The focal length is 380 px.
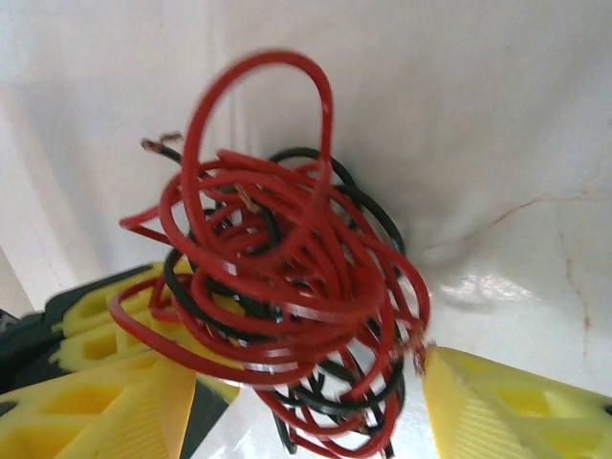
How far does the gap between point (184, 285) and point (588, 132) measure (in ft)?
0.371

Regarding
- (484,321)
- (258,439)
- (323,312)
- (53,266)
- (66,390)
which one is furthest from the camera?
(53,266)

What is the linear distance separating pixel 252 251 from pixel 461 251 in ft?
0.204

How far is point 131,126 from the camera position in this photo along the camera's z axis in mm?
196

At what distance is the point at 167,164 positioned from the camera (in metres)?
0.189

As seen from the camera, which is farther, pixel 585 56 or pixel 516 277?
pixel 516 277

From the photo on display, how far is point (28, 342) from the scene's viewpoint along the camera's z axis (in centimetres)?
12.3

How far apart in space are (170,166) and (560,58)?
163 mm

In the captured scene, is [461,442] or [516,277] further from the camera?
[516,277]

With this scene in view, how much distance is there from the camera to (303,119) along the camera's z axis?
0.127 m

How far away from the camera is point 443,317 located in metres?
0.123

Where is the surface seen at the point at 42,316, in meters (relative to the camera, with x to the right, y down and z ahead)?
(-0.094, 0.031, 0.134)

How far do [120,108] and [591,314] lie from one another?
8.54 inches

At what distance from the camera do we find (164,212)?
107mm

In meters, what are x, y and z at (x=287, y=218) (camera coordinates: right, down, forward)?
(-0.005, -0.003, 0.115)

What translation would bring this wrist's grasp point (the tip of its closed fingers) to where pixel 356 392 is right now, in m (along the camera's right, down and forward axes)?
(0.014, 0.013, 0.014)

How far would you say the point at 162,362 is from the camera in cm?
8.1

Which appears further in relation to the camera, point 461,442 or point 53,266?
point 53,266

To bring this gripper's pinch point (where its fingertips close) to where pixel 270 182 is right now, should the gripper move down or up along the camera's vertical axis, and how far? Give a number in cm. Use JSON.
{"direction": "up", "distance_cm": 4.7}

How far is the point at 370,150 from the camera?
11.6 centimetres

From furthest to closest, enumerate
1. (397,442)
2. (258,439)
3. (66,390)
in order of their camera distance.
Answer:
(258,439) > (397,442) > (66,390)

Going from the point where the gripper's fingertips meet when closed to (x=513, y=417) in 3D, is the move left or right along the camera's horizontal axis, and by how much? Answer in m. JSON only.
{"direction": "right", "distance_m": 0.033}

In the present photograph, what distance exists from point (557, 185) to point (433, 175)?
3.0 centimetres

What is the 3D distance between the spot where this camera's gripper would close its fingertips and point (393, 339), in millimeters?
24

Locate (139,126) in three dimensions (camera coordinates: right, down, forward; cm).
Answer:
(-8.5, -5.3, 19.2)

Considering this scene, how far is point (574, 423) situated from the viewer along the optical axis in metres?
0.059

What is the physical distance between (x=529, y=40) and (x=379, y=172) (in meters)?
0.050
